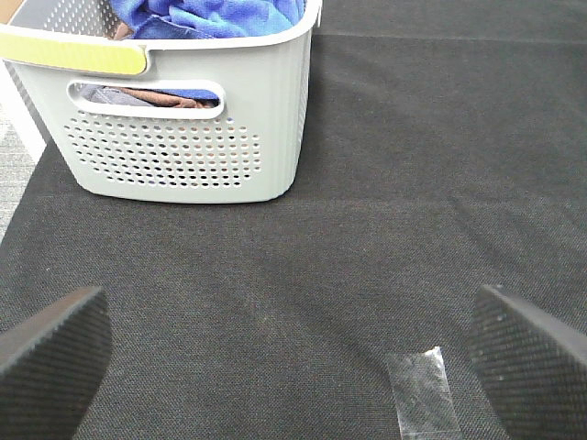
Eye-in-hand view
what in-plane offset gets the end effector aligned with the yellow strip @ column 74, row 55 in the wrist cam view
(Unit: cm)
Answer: Just 14.8 cm left and 5.4 cm up.
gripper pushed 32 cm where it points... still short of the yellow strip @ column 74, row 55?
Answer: no
